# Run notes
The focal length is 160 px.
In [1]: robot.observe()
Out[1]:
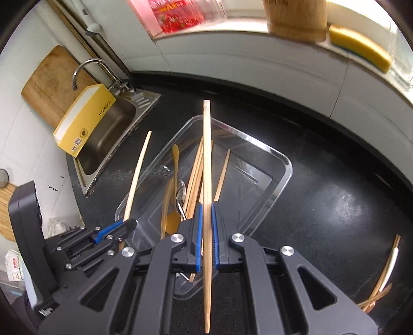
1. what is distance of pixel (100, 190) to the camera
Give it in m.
0.364
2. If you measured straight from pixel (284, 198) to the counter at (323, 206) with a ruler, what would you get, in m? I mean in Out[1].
0.073
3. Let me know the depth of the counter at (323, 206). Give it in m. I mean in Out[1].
0.203
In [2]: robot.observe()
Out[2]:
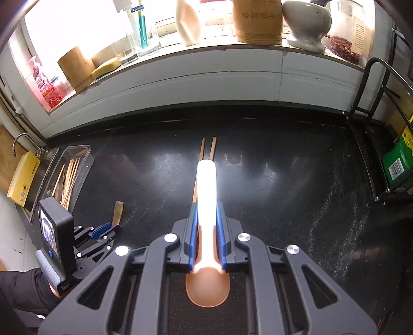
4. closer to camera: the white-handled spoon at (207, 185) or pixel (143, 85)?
white-handled spoon at (207, 185)
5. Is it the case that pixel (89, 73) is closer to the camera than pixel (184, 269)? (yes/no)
no
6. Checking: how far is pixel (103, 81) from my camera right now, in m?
0.306
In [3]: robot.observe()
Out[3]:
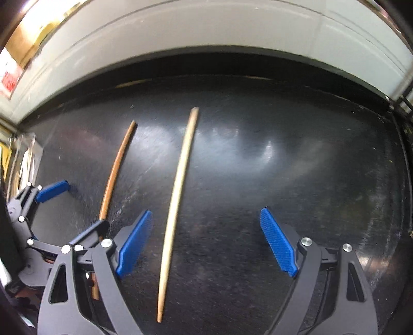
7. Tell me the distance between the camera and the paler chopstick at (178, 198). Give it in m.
0.137
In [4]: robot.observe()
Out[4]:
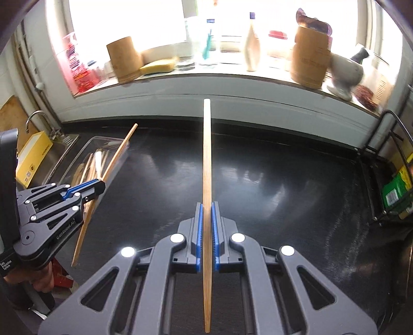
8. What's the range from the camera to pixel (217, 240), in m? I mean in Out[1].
0.078
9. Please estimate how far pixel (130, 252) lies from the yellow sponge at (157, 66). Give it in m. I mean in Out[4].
0.427
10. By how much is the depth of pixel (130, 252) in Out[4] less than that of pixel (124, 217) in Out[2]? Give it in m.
0.213
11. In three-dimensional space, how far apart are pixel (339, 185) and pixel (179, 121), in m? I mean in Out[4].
0.485
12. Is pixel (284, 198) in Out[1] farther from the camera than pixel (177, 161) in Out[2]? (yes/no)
no
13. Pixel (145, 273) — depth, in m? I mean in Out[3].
0.120
